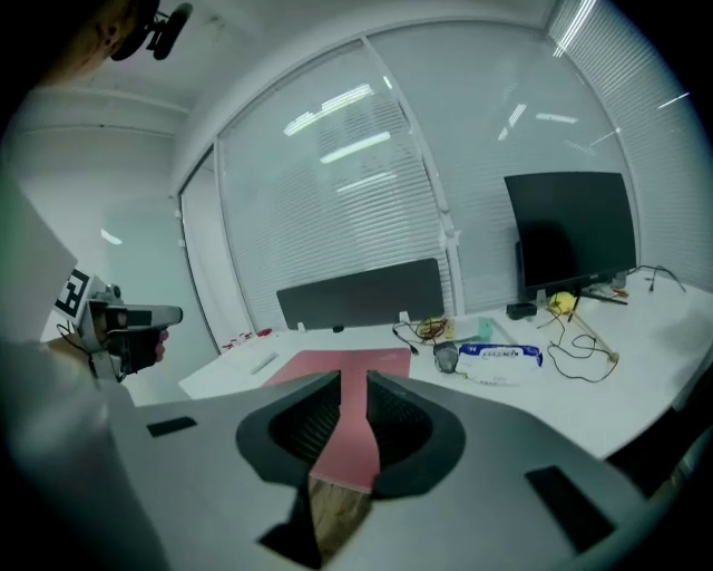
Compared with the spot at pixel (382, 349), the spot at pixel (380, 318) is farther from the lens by 170 mm.
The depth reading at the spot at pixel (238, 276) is 1001 mm.
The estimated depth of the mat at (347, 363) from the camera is 503 mm.
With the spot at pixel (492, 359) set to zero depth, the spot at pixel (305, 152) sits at 384 mm.
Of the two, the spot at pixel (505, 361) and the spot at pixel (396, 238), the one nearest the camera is the spot at pixel (505, 361).
